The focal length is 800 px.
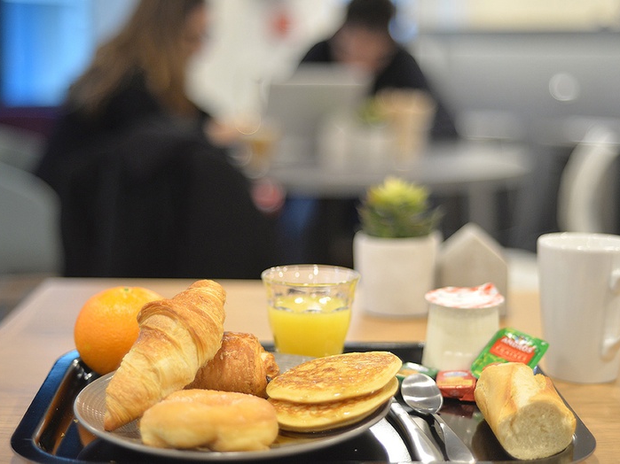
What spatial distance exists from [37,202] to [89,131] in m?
0.66

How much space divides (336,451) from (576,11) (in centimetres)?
464

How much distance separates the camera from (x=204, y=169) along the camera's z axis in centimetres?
185

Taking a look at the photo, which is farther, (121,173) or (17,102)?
(17,102)

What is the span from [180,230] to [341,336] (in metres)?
1.03

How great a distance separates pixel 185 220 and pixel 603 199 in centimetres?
190

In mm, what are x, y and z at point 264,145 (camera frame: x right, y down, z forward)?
(-145, -278, 2581)

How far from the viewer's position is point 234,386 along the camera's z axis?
72 centimetres

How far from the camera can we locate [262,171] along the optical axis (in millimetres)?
2479

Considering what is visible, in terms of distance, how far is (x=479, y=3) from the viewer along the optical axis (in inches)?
191

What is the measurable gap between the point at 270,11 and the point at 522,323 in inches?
203

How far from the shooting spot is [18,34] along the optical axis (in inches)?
205

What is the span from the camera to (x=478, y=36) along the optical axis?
4865mm

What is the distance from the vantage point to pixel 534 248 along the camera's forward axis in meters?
4.52

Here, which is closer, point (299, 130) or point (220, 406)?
point (220, 406)

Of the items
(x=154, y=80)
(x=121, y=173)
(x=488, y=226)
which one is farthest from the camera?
(x=488, y=226)

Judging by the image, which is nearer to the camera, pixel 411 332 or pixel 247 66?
pixel 411 332

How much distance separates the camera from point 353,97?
2891 millimetres

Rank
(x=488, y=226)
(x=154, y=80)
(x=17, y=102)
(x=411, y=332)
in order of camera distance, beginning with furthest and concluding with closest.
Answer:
(x=17, y=102)
(x=488, y=226)
(x=154, y=80)
(x=411, y=332)

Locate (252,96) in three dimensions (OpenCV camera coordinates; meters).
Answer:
(-0.45, -1.05, 6.20)

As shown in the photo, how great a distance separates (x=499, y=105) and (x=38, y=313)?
4.25 meters

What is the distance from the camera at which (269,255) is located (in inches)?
77.1

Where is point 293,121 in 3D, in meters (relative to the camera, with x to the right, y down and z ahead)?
(-0.06, -0.41, 3.01)
